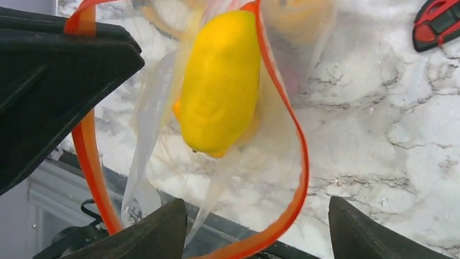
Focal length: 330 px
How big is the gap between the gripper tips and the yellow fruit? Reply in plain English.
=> Looks like 13.0 centimeters.
